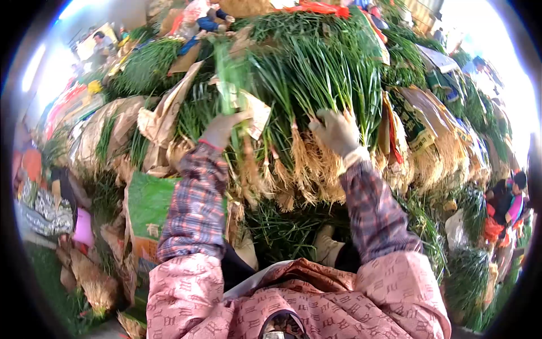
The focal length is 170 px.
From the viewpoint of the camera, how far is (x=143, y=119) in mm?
515

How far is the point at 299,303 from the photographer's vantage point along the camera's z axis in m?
0.23

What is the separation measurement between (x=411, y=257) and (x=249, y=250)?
0.57m

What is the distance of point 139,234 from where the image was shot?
60.0 centimetres

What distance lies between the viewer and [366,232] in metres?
0.28

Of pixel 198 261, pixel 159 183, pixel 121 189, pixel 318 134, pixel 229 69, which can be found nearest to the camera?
pixel 198 261

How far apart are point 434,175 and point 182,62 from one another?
68.32 inches

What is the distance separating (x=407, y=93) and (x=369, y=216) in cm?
96.1

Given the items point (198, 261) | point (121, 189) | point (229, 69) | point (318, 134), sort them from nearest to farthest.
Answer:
1. point (198, 261)
2. point (318, 134)
3. point (229, 69)
4. point (121, 189)

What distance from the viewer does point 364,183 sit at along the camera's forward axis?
1.008 ft

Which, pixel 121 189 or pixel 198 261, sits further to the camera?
pixel 121 189

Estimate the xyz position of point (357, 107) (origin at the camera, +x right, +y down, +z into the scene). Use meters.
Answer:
(0.298, -0.235, 0.566)

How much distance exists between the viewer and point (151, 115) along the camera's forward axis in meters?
0.57

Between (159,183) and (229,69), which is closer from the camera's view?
(229,69)

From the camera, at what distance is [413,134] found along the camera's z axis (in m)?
0.71

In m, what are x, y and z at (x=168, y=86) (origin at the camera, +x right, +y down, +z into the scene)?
(-0.804, -0.617, 0.990)

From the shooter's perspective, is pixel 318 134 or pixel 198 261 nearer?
pixel 198 261

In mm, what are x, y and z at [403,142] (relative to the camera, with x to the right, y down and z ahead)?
(545, -122, 599)

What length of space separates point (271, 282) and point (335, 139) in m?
0.37

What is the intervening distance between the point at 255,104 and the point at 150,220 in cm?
69.5

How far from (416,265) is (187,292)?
347 millimetres

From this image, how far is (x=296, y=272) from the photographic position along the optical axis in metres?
0.37

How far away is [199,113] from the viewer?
2.206 feet
